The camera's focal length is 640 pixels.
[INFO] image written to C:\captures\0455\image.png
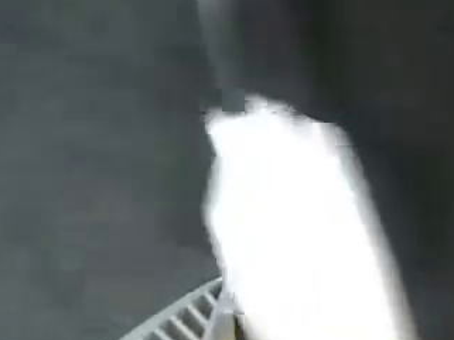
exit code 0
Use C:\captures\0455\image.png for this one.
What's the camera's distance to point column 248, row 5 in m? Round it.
0.11 meters.

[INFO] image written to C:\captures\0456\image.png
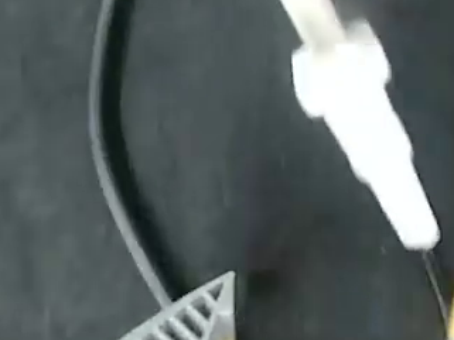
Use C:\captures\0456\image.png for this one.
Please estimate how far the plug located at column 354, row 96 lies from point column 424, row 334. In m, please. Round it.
0.05 meters.

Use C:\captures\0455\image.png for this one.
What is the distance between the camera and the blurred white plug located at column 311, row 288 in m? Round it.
0.10 meters.

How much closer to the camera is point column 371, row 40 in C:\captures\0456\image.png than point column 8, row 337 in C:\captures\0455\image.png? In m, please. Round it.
0.03 meters.

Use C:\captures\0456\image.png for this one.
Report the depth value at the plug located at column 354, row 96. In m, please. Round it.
0.11 meters.

